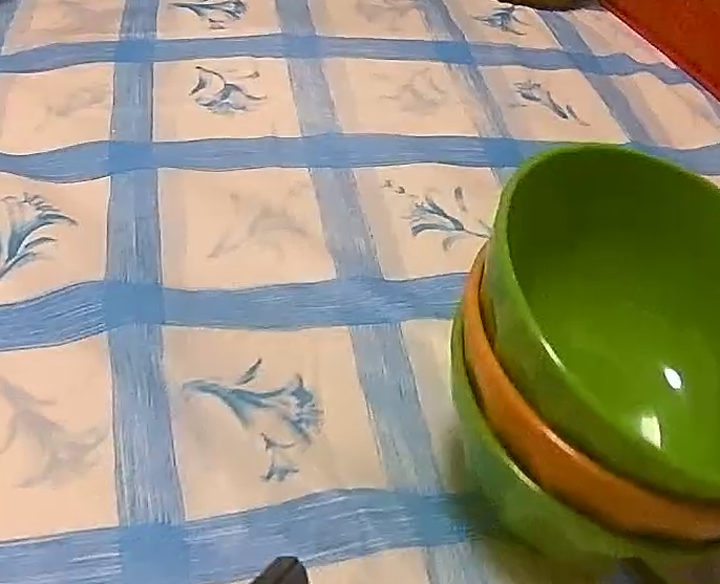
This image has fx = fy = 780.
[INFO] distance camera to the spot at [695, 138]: 0.527m
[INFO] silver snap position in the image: not in the image
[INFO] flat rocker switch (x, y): not in this picture
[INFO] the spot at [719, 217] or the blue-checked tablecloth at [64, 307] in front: the spot at [719, 217]
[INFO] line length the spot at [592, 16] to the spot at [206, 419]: 0.517m
